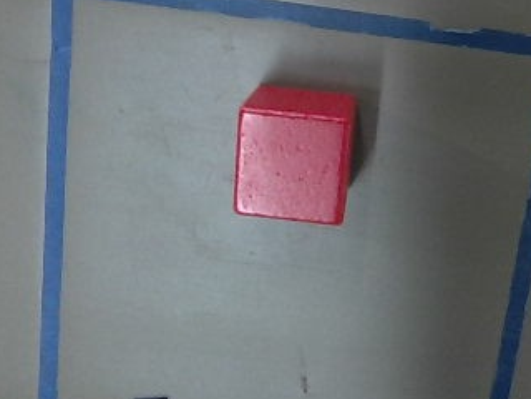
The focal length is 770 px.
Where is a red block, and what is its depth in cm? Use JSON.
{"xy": [294, 132], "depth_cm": 32.3}
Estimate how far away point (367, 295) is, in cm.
39.6
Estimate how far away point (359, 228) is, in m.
0.388
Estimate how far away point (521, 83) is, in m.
0.365
